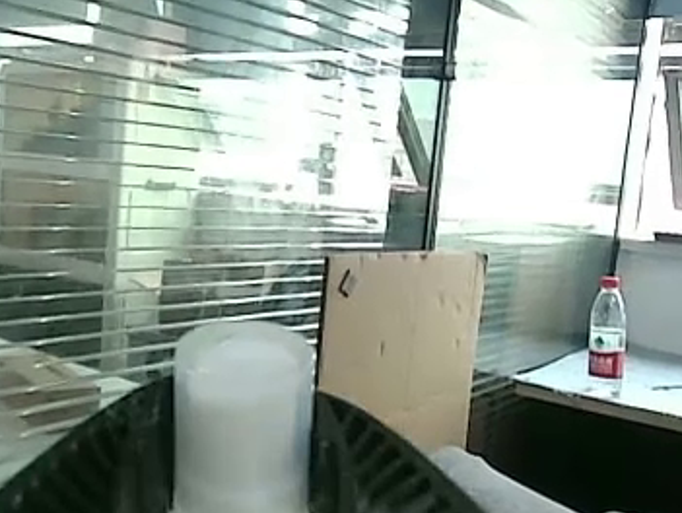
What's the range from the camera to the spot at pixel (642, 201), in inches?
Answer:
Approximately 78.1 in.
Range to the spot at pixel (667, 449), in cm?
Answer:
Approximately 165.0 cm.
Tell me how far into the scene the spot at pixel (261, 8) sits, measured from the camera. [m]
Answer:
Approximately 1.002 m.
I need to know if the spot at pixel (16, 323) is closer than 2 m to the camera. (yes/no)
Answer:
Yes.
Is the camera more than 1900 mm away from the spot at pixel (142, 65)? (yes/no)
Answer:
No.
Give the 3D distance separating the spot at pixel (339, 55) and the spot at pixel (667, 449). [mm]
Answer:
Approximately 1005 mm.
